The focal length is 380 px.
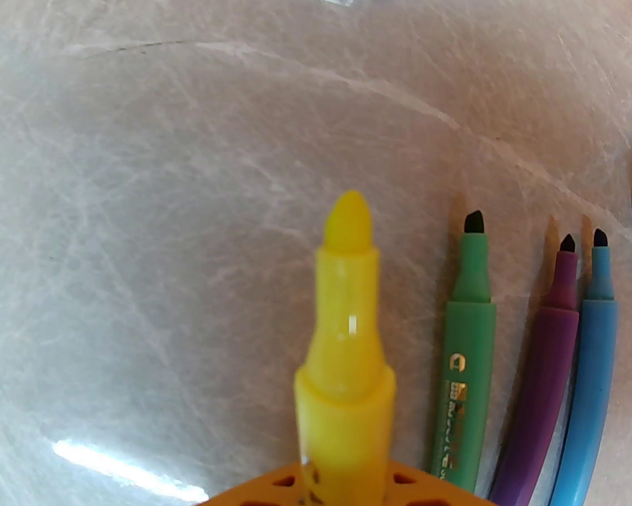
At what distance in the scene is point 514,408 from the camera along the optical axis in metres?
0.108

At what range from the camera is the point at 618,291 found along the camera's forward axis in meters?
0.118

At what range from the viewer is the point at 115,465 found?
9.0 centimetres

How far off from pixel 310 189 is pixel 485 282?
0.181ft

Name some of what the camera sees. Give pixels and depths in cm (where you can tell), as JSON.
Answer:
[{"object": "green marker", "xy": [466, 355], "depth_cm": 9.5}, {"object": "blue marker", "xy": [587, 384], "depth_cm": 10.0}, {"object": "purple marker", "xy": [544, 377], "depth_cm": 9.8}, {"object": "yellow marker", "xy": [345, 327]}]

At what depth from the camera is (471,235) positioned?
101 millimetres

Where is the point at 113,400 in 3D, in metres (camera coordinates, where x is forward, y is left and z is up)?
(0.093, 0.060, -0.042)

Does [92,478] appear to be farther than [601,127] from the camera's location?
No

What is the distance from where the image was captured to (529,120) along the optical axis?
0.117 metres

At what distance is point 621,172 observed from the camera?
123 millimetres

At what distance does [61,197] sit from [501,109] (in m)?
0.150

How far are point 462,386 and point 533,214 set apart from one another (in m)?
0.064

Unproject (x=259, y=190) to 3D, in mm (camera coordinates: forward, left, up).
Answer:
(103, 16, 17)

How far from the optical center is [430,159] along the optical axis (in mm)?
110

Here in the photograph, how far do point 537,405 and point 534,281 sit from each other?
0.136 feet

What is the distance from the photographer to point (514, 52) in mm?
120

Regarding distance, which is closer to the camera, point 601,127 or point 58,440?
point 58,440

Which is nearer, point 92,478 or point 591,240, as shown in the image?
point 92,478
